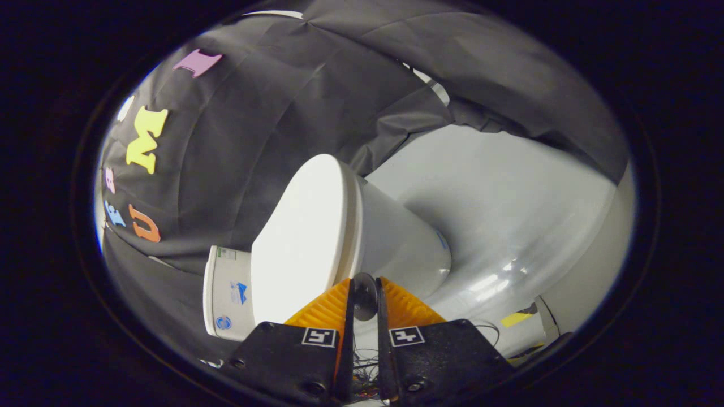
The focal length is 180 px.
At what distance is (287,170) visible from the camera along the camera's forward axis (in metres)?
0.902

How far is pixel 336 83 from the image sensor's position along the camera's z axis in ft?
2.018

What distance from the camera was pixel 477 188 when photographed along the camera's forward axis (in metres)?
0.500

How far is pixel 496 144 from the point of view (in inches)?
18.76

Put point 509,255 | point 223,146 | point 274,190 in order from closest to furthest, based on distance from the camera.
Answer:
point 509,255 < point 223,146 < point 274,190

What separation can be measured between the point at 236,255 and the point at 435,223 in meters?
0.694

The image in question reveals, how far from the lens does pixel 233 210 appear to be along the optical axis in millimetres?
858

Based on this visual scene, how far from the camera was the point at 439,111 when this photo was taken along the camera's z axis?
2.025 ft

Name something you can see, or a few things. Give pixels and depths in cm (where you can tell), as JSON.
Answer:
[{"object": "black cloth wall", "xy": [271, 113], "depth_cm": 66.1}, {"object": "glossy white floor", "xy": [509, 226], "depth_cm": 38.3}, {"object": "bowl", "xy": [401, 243]}, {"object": "tank", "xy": [227, 293], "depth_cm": 33.9}]

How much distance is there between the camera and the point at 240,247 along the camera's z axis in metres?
1.033

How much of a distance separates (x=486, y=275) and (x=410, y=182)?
0.504 meters

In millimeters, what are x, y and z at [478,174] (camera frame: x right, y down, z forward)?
(366, -122, 509)

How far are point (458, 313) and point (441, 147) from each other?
695mm

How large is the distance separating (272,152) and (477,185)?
90.9cm

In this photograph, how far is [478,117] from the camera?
48.0 cm

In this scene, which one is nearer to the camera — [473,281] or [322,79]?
[473,281]

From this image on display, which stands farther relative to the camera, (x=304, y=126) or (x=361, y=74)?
(x=304, y=126)

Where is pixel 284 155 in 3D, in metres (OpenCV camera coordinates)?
(-0.428, -0.306, 0.838)
